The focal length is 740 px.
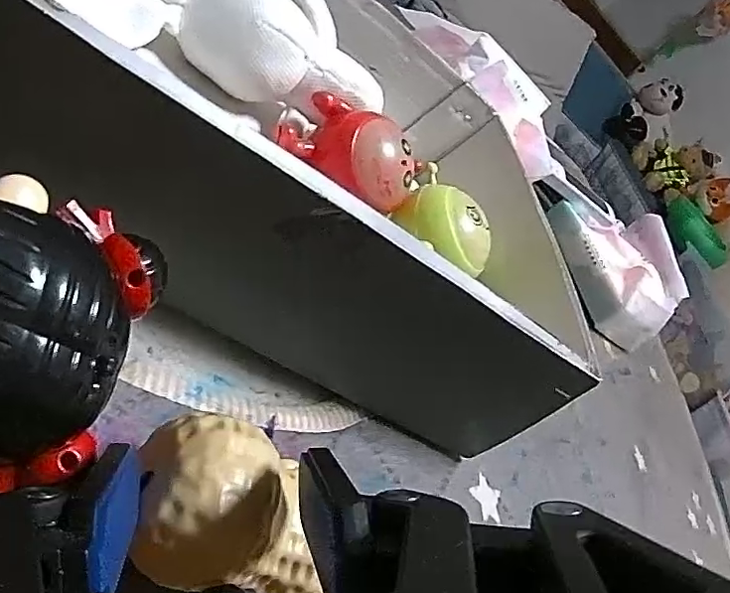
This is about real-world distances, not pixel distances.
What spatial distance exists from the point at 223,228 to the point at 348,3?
198 millimetres

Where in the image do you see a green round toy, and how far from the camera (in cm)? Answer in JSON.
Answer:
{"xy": [455, 233], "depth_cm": 31.8}

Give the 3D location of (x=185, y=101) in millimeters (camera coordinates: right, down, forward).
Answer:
(-42, -47, 169)

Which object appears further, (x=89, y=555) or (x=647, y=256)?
(x=647, y=256)

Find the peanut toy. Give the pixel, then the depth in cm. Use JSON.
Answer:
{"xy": [207, 472], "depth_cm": 15.0}

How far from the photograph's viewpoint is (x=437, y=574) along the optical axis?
8.3 centimetres

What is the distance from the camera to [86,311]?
0.142 m

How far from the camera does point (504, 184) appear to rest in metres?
0.385

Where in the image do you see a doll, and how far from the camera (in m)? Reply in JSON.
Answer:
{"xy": [18, 323], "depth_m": 0.130}

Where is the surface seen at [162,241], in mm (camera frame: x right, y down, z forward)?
(-57, -16, 204)

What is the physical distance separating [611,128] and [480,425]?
8.135 feet

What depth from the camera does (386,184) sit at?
0.998 feet

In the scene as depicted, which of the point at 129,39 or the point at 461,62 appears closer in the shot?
the point at 129,39

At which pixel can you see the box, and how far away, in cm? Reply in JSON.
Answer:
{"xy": [217, 303], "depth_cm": 22.6}

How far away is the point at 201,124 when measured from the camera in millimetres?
174

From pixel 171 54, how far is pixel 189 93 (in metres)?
0.145

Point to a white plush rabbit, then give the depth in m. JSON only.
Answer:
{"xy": [266, 25], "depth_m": 0.291}

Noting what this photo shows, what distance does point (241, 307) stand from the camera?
0.228 meters

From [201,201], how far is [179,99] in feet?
0.109

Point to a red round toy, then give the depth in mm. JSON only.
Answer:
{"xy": [356, 154], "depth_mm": 299}

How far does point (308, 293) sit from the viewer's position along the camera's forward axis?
0.225 m

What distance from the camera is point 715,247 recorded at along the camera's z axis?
7.182 feet

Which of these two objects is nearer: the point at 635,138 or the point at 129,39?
the point at 129,39
